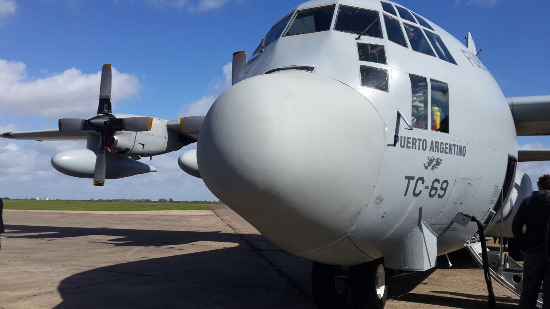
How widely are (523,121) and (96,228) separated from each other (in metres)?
18.9

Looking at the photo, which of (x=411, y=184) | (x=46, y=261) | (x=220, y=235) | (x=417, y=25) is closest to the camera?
(x=411, y=184)

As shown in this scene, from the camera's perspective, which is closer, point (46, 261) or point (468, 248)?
point (468, 248)

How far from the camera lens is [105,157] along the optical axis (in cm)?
1570

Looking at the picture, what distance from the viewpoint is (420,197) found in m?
4.91

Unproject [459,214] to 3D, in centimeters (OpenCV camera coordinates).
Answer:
(241, 78, 562)

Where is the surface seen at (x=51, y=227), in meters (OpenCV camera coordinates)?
(-10.83, 3.55, 20.91)

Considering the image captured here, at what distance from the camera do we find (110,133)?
1494 centimetres

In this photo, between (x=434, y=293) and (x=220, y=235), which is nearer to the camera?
(x=434, y=293)

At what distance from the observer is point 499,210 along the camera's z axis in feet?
22.2

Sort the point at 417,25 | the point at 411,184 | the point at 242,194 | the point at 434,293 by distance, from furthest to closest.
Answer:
the point at 434,293 > the point at 417,25 > the point at 411,184 > the point at 242,194

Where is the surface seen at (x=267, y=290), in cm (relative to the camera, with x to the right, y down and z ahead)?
(-13, 244, 771)

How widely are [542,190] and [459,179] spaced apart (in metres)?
1.05

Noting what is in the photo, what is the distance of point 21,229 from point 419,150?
20513mm

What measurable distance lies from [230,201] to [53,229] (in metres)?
19.0

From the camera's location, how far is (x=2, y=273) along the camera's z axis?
8992mm

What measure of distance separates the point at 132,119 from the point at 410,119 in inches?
454

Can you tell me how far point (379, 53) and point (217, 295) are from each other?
4748 mm

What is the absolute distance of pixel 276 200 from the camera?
3.66 m

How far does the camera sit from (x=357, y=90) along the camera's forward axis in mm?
4551

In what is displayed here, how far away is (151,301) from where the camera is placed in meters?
6.78

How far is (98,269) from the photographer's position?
9.62 m

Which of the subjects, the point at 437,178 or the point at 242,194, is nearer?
the point at 242,194
